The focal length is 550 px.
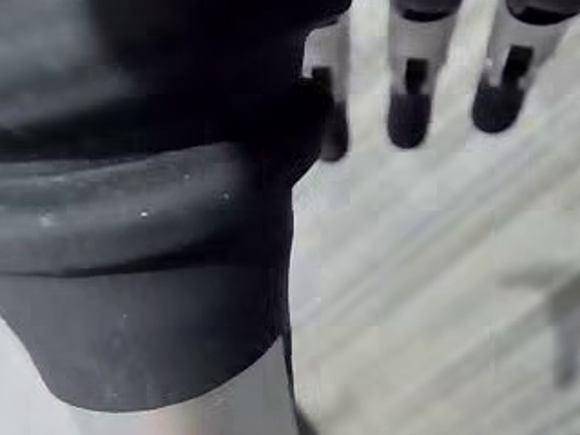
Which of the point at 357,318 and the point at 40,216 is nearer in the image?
the point at 40,216

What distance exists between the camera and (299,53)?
0.06 meters

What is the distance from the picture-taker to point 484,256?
0.56m

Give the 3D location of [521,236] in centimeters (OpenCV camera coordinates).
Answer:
(24.0, 2.0, 54.3)

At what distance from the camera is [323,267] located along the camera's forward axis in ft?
2.18

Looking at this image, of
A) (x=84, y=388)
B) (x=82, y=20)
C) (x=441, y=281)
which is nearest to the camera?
(x=82, y=20)

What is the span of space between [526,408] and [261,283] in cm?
56.5

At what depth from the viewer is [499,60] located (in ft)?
0.44

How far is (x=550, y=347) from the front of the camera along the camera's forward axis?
1.735ft

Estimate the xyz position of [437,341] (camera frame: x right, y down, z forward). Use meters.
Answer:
(0.163, 0.137, 0.590)

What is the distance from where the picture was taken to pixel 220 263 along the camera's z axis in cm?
6.4

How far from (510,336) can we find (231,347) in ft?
1.79

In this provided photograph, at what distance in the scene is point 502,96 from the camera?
147 millimetres

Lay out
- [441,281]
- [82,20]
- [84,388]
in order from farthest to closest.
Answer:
[441,281] > [84,388] > [82,20]

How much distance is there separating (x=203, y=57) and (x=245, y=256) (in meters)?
0.02

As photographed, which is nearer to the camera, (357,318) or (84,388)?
(84,388)

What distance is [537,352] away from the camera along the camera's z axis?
0.54 meters

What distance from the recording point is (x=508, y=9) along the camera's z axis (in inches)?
4.35

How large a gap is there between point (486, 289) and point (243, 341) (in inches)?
21.21

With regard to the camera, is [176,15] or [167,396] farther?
[167,396]

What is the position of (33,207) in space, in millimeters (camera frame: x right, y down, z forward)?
(-25, -1, 57)

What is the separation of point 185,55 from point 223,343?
3.6cm
